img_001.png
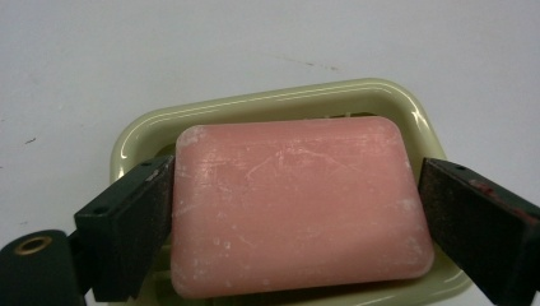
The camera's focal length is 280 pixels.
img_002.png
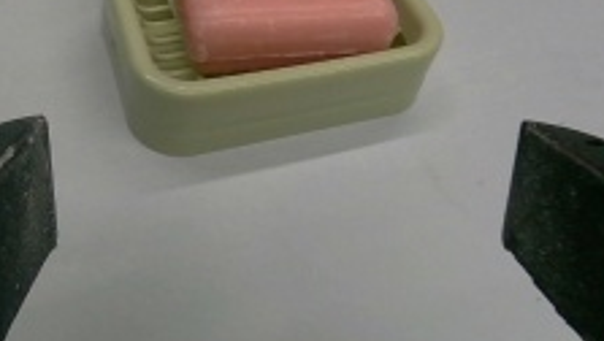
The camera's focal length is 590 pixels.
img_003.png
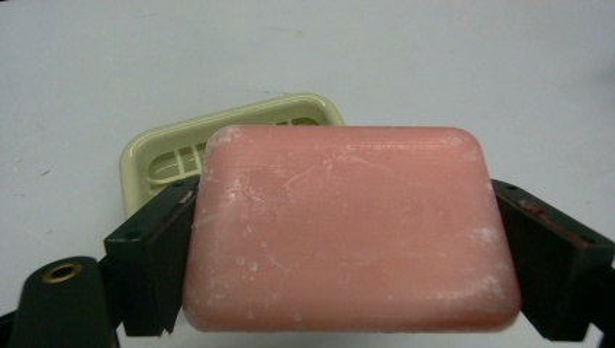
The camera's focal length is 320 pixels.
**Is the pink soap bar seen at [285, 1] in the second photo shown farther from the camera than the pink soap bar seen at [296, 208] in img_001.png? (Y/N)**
Y.

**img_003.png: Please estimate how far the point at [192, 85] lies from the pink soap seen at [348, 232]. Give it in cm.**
Approx. 20.3cm.

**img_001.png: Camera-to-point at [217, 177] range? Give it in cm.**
Approx. 8.3cm.

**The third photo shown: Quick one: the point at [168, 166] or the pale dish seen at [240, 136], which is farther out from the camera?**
The point at [168, 166].

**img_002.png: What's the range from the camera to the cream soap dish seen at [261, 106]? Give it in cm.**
Approx. 20.6cm.

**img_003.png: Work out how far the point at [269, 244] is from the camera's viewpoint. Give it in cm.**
Approx. 6.9cm.

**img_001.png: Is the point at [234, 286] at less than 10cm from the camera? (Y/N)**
Y.

